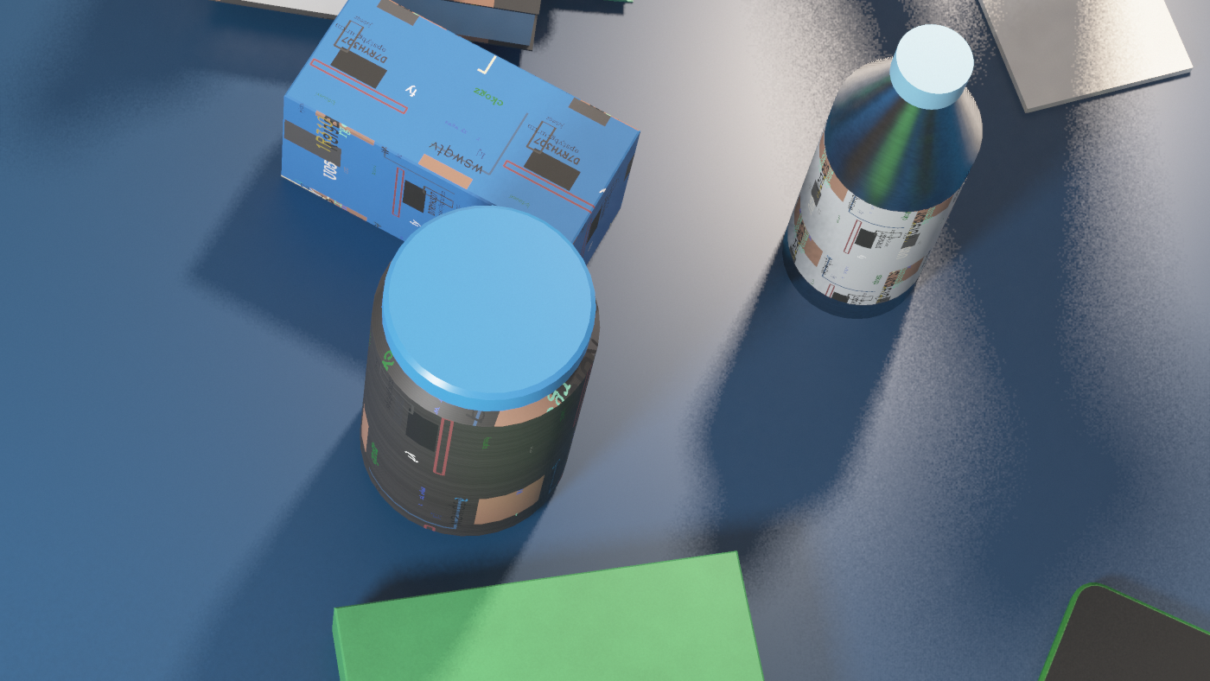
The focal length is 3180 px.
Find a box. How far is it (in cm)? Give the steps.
Position in the image: (446, 131)
Edge pixels: (300, 70), (607, 230)
Apparent span = sqrt((607 - 300)**2 + (230 - 70)**2) = 346 px
Real span ~ 14.7 cm
Distance from the camera = focal length * real span / apparent span = 3180 * 14.7 / 346 = 135.1 cm
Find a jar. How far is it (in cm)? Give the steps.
Position in the image: (477, 369)
Edge pixels: (367, 358), (587, 383)
Apparent span = sqrt((587 - 367)**2 + (383 - 358)**2) = 221 px
Real span ~ 8.4 cm
Distance from the camera = focal length * real span / apparent span = 3180 * 8.4 / 221 = 120.9 cm
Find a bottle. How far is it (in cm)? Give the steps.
Position in the image: (884, 176)
Edge pixels: (818, 140), (955, 199)
Apparent span = sqrt((955 - 818)**2 + (199 - 140)**2) = 149 px
Real span ~ 5.9 cm
Distance from the camera = focal length * real span / apparent span = 3180 * 5.9 / 149 = 125.9 cm
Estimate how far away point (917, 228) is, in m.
1.284
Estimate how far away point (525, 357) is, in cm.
117.9
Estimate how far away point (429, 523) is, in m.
1.291
